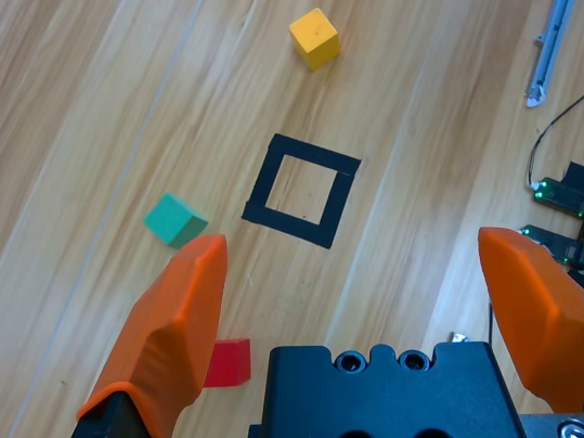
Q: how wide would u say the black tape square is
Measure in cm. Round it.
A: around 10 centimetres
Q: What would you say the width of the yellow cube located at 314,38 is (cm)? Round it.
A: around 5 centimetres
